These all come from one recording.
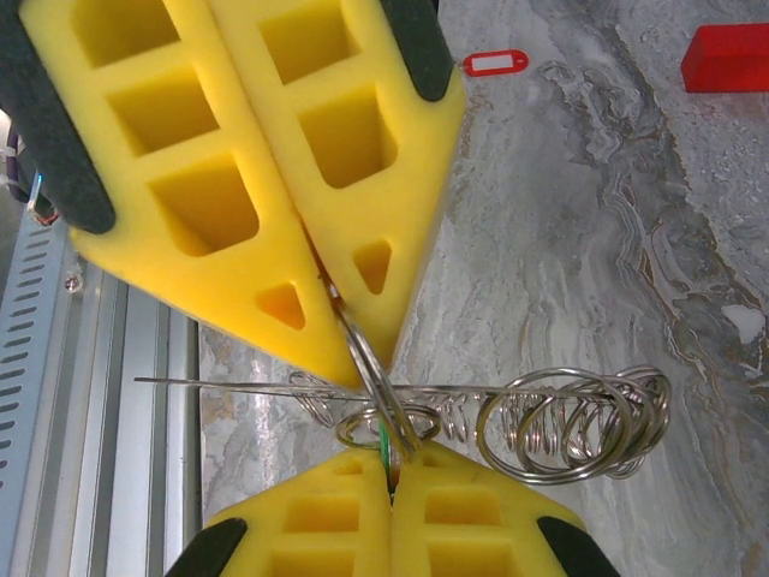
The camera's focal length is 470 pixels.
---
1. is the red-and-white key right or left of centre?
Right.
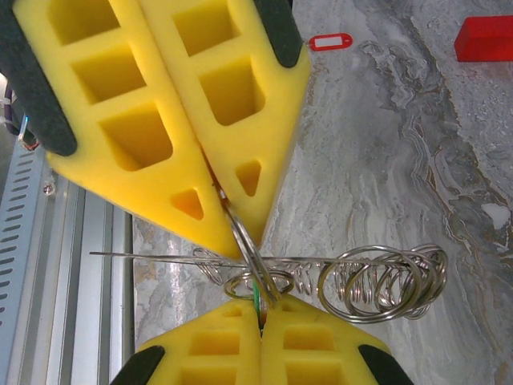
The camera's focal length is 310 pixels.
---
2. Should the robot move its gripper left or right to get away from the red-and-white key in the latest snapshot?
Left.
